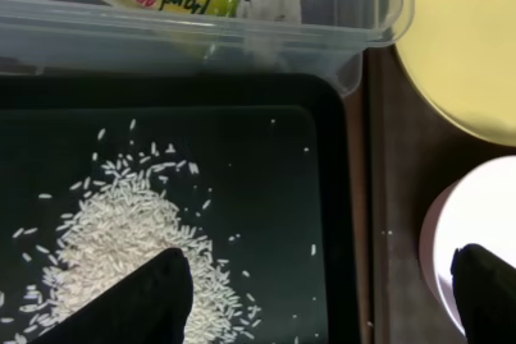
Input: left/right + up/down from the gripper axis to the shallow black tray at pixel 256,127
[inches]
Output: Left: 1.6in and down: 2.0in.
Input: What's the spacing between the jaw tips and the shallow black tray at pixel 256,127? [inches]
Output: 7.3in.
